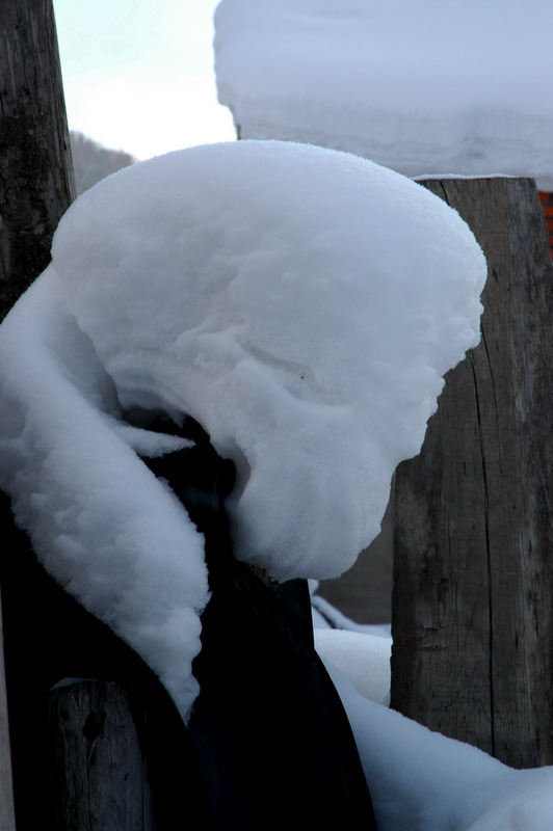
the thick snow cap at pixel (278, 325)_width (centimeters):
48
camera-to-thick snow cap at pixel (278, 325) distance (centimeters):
149
